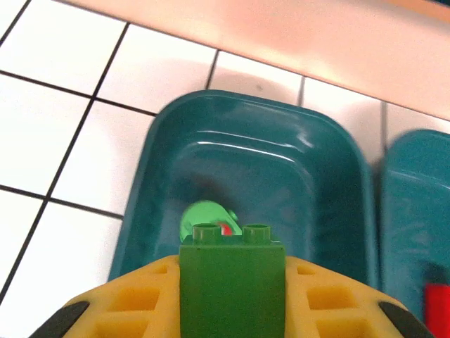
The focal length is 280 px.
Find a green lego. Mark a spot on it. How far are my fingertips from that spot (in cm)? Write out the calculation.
Where the fingertips would meet: pixel (227, 272), depth ≈ 9.4 cm
Green lego: pixel (204, 211), depth ≈ 20.7 cm
Forward = object depth - fingertip depth = 20.7 - 9.4 = 11.3 cm
Right of the fingertips ≈ -1.6 cm
Down from the fingertips ≈ -0.4 cm
Total distance = √(forward² + right² + down²) = √(11.3² + (-1.6)² + (-0.4)²) = 11.4 cm
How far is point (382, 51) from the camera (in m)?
0.261
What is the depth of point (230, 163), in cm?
25.6
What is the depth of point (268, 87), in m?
0.297
